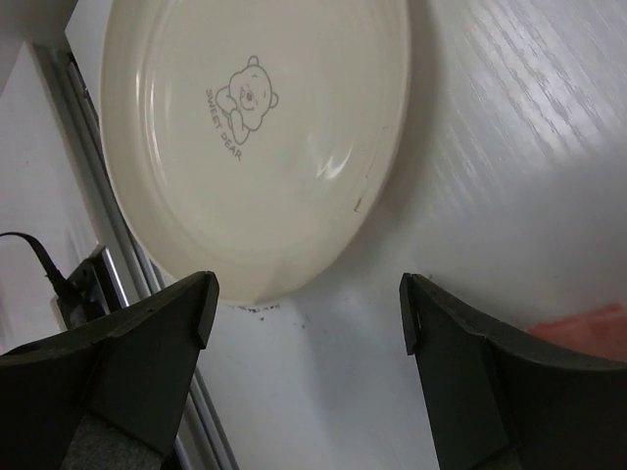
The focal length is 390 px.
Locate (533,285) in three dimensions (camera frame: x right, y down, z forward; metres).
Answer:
(0.074, 0.019, 0.133)

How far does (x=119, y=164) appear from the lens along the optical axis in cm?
23.7

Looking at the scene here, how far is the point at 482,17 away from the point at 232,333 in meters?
0.20

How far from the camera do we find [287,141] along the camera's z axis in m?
0.19

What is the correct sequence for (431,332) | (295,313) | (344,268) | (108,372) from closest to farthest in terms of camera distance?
1. (108,372)
2. (431,332)
3. (344,268)
4. (295,313)

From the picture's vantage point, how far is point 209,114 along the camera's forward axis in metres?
0.21

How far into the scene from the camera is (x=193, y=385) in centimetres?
25.8

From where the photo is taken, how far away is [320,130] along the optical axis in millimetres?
175

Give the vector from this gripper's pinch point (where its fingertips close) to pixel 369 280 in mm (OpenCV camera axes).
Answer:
(27, 2, 21)

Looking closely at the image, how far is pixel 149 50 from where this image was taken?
0.788 ft

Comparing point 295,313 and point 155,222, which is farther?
point 155,222

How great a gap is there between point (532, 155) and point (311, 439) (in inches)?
6.76

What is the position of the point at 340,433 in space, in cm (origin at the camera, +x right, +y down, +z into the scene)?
(0.9, 10.0, 19.0)

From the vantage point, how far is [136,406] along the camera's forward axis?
3.60 inches

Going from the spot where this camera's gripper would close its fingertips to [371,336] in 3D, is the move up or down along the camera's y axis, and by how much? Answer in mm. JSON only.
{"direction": "down", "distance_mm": 28}

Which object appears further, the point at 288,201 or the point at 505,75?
the point at 288,201

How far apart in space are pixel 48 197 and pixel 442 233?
1.125 feet

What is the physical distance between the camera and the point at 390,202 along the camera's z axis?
16.0cm

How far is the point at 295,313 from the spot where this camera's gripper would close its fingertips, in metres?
0.05

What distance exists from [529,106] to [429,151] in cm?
3.7

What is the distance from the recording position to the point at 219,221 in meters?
0.21

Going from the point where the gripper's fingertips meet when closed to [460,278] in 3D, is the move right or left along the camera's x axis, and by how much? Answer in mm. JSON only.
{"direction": "right", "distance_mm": 59}

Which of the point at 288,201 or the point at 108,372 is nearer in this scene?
the point at 108,372

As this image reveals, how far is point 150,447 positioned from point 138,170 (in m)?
0.18

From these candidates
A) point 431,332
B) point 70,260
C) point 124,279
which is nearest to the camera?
point 431,332

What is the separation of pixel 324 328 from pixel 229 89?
0.13 meters

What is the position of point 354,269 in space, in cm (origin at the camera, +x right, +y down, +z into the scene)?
(1.4, 1.7, 17.4)
